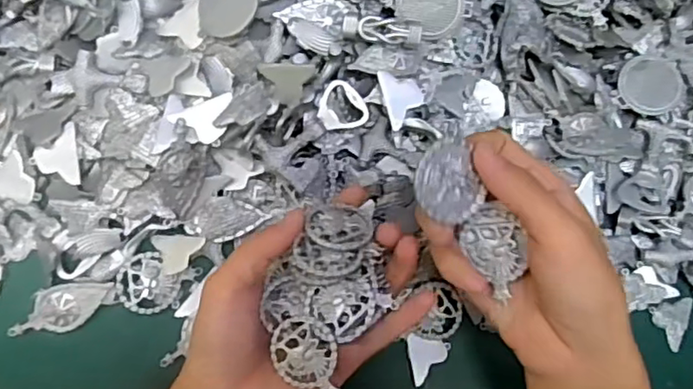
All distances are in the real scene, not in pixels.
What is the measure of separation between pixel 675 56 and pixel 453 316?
8.85 inches

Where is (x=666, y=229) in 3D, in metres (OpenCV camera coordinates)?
(0.204, 0.022, 0.381)

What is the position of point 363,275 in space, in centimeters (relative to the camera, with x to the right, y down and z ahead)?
(0.9, 4.1, 31.4)

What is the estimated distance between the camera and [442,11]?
0.35 meters

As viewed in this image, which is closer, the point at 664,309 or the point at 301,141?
the point at 301,141

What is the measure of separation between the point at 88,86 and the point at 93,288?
0.378ft

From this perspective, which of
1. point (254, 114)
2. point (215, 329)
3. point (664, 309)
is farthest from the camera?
point (664, 309)

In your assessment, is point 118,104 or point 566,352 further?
point 118,104

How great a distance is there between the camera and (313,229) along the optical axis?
30.8 cm

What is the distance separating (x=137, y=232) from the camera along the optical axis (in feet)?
1.20

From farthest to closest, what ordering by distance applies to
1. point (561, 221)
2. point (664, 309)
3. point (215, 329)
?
1. point (664, 309)
2. point (215, 329)
3. point (561, 221)

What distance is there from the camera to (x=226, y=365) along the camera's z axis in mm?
298

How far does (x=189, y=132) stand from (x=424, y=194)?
0.15 m

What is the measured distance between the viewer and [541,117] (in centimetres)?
37.7

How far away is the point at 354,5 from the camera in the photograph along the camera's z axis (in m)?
0.36

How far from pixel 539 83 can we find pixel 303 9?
159 mm

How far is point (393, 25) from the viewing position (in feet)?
1.14

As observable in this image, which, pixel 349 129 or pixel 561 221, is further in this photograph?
pixel 349 129

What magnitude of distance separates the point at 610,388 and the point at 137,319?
25.8cm

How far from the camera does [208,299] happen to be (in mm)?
304

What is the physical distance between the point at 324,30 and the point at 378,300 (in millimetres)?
159

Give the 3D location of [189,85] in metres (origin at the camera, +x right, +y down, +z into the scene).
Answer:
(-0.089, -0.063, 0.350)

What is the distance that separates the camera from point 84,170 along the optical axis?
370 mm
